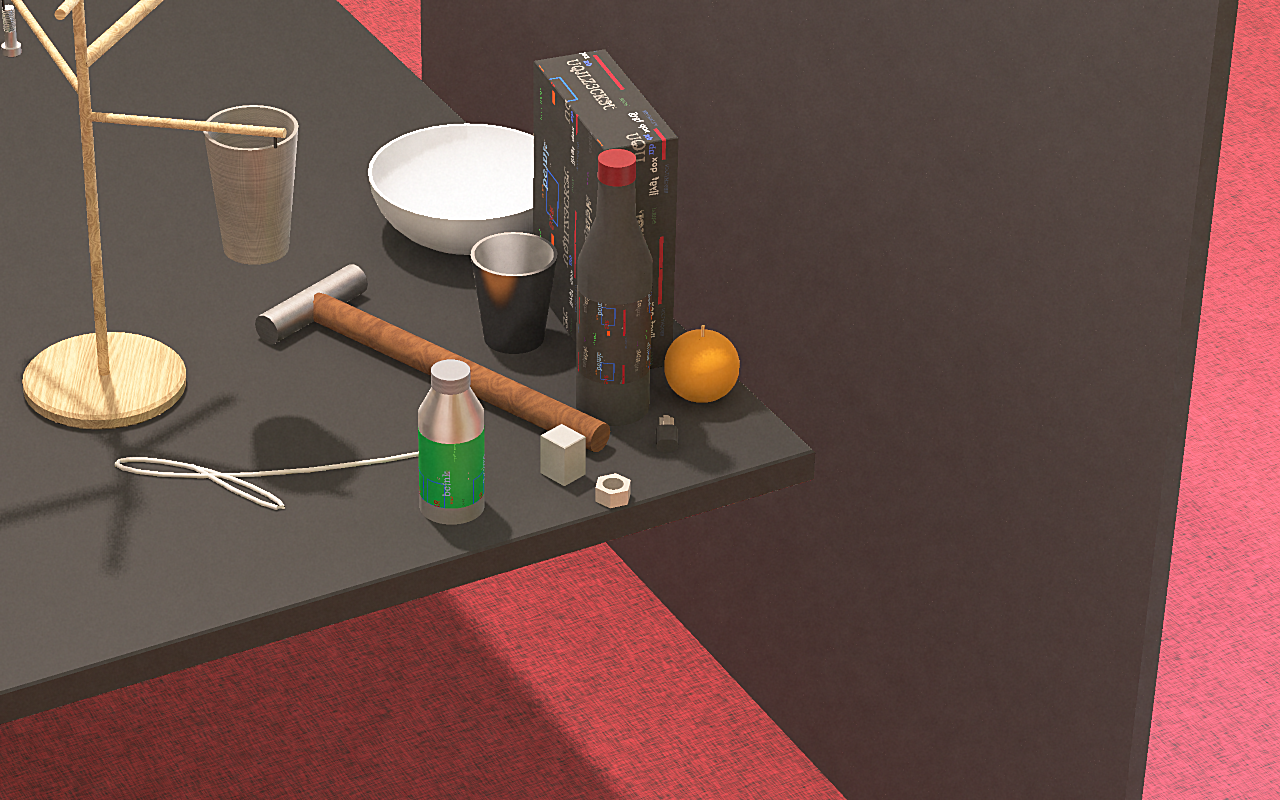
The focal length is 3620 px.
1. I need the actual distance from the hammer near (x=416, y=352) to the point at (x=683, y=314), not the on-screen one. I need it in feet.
3.0 feet
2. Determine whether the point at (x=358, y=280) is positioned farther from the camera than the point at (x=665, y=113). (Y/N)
N
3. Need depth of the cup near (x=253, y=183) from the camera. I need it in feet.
9.2 feet
